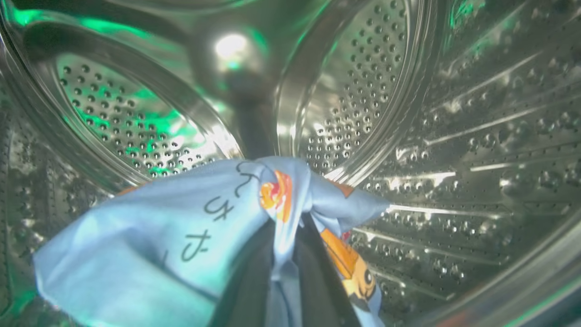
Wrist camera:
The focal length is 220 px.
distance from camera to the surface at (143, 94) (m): 0.277
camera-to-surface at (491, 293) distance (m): 0.114
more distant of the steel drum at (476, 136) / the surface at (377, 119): surface at (377, 119)
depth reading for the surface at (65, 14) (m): 0.210
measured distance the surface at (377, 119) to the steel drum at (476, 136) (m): 0.141
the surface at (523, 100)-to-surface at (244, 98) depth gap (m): 0.092
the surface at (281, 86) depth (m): 0.285
